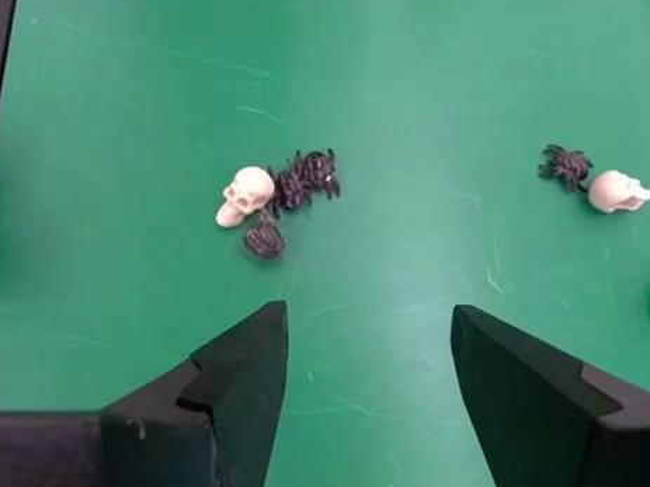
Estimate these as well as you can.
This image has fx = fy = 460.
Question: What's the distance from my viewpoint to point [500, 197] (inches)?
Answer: I'd estimate 10.1 in.

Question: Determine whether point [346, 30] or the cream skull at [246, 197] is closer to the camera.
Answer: It's the cream skull at [246, 197].

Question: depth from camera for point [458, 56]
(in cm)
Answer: That's 28.3 cm.

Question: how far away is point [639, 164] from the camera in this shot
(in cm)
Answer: 26.7 cm.

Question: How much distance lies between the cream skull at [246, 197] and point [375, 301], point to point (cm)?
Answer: About 8.4 cm.

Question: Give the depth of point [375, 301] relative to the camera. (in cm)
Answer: The depth is 23.4 cm.

